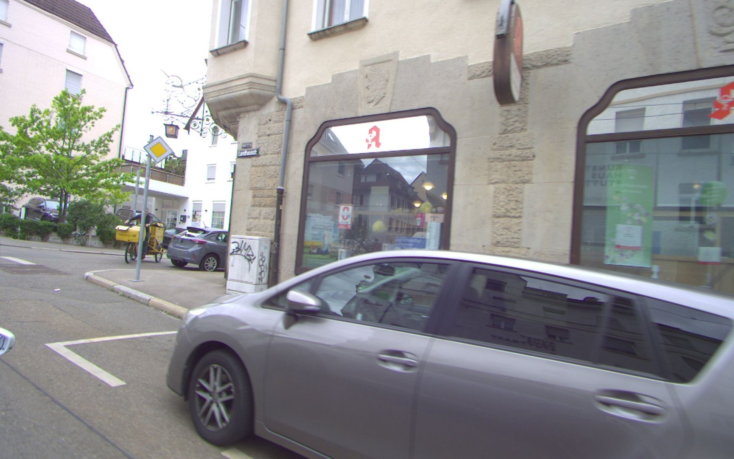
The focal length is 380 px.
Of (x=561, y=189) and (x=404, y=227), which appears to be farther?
(x=404, y=227)

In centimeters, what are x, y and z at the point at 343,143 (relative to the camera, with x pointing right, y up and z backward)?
(-45, 169, -688)

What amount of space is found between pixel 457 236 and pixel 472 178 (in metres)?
0.85

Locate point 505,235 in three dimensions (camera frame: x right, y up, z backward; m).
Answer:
(1.90, 0.06, -5.22)

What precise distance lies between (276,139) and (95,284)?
4.56m

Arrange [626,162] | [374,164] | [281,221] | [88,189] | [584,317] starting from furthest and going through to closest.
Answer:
[88,189], [281,221], [374,164], [626,162], [584,317]

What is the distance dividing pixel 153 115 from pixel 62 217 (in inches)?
521

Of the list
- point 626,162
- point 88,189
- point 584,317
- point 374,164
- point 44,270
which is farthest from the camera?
point 88,189

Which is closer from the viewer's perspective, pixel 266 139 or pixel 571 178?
pixel 571 178

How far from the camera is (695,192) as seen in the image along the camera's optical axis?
455cm

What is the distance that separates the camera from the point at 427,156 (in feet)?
19.8

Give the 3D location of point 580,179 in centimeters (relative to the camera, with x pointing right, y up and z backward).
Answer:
(272, 75, -484)

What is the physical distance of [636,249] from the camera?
4.68 meters

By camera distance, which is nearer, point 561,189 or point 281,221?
point 561,189

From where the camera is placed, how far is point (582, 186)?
15.8 feet

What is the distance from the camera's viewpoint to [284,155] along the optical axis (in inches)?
288

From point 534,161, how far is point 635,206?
4.31ft

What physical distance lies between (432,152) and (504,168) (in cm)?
116

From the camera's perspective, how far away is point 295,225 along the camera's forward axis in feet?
23.7

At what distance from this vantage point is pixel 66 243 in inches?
640

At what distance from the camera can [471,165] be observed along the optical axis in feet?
18.3

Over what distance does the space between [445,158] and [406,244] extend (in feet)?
4.80

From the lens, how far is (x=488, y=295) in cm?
320
